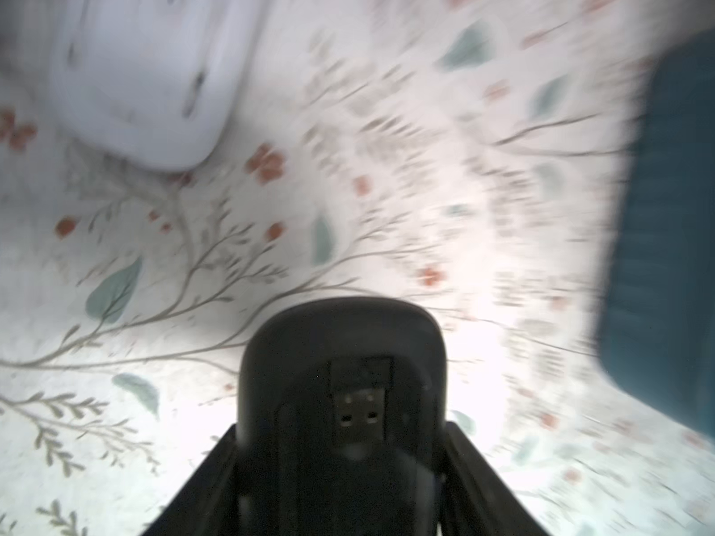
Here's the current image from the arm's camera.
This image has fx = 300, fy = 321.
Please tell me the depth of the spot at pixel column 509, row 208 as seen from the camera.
18.7 cm

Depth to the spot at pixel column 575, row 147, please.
19.8 cm

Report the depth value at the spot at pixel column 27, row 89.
10.4 cm

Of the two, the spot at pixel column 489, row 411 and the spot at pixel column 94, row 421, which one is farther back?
the spot at pixel column 489, row 411

